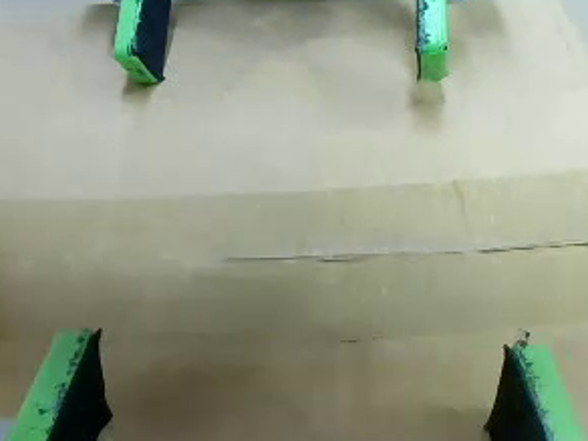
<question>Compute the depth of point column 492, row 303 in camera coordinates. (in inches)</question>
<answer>6.9 in or so.</answer>
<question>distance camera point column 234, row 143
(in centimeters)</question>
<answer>About 20.7 cm from the camera.</answer>
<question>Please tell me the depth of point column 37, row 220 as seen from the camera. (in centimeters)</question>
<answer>Approximately 19.6 cm.</answer>
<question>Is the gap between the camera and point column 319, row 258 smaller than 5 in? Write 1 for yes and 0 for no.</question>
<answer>0</answer>
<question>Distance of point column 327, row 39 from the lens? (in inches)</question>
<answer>Close to 9.4 in.</answer>
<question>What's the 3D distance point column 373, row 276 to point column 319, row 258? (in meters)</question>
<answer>It's about 0.015 m.</answer>
